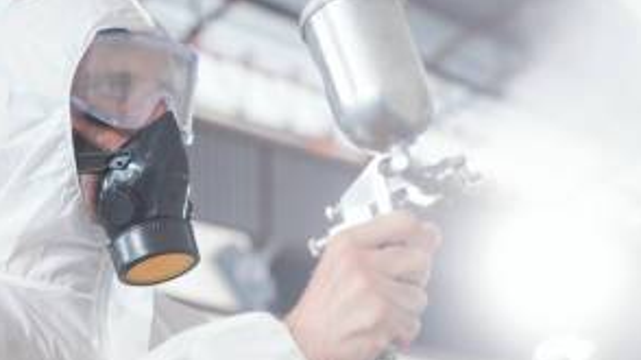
Q: How far away from the viewer does the hood of coverall sit? Give it in centimeters. No need to be exact. Spell it out.
A: One hundred thirteen centimetres
Q: How far is the clear lens of goggles from where the picture was taken? Give it in centimeters. No need to be exact. Spell it out.
A: One hundred twenty centimetres
